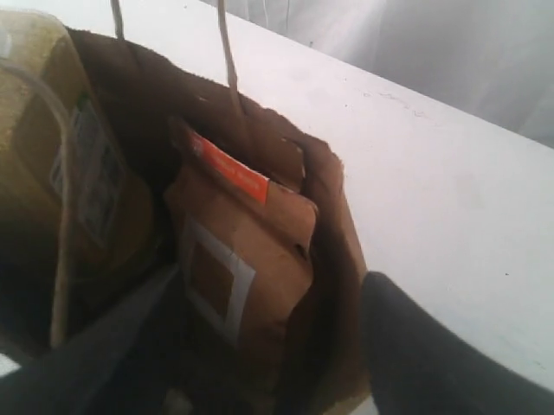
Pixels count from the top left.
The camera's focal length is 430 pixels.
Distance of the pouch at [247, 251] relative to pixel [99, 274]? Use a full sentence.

The 3D distance between pixel [99, 274] and the pouch at [247, 251] comes to 90 millimeters.

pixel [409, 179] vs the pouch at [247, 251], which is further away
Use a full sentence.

Given pixel [409, 179] and the pouch at [247, 251], the farther one from the lens is pixel [409, 179].

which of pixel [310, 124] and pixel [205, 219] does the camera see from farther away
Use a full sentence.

Ranking pixel [310, 124] and pixel [205, 219] by depth, the farther comes out as pixel [310, 124].

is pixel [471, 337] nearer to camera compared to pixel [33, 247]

nope

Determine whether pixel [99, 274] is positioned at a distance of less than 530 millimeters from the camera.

yep

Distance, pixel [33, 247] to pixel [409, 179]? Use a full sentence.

Measured point to point, pixel [33, 247] and pixel [409, 179] are 393 millimeters apart.

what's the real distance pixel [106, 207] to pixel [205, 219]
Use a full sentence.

From pixel [106, 207] to pixel [205, 219] it is 59 millimeters.

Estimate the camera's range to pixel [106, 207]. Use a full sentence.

As far as I can tell, pixel [106, 207] is 253 millimeters from the camera.

